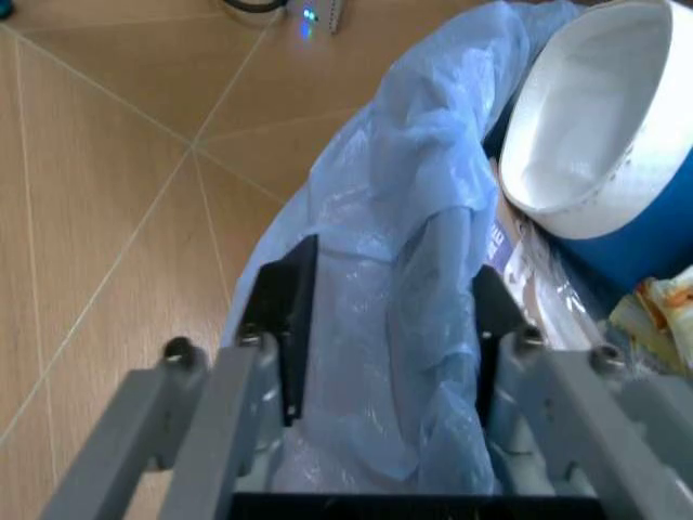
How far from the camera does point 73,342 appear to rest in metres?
0.282

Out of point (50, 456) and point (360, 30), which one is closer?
point (50, 456)

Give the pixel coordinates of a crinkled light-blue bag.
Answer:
(401, 217)

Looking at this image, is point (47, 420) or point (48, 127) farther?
point (48, 127)

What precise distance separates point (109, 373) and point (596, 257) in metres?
0.332

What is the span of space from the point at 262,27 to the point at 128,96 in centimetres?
17.1

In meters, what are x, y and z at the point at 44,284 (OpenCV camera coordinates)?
(-0.249, 0.014, 0.290)

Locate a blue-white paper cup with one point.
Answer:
[606,142]

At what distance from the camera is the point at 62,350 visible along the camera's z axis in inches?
10.98

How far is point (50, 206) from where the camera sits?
1.021 ft

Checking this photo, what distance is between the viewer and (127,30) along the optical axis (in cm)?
39.1

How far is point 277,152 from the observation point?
38.9 cm

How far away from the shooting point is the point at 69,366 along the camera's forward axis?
0.907 ft

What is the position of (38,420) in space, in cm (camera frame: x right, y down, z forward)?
(-22.8, 8.8, 26.1)

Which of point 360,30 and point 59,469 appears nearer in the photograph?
point 59,469

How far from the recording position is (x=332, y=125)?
16.57 inches

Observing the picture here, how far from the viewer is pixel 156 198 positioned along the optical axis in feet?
1.109

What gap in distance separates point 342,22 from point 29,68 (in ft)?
1.155

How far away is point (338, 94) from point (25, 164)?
1.047ft
